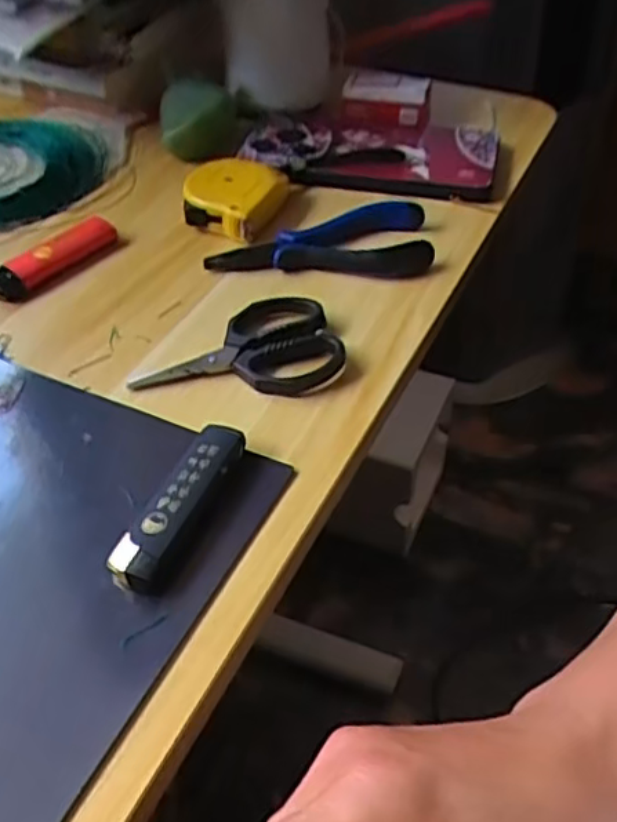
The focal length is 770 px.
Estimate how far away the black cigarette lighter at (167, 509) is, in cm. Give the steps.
Endpoints: (231, 428), (125, 586)
True size ≈ 7.4 cm
Size in the image = √((231 - 125)² + (586 - 428)²) = 190 px
Distance = focal length × true size / size in the image = 770 × 7.4 / 190 = 30.0 cm
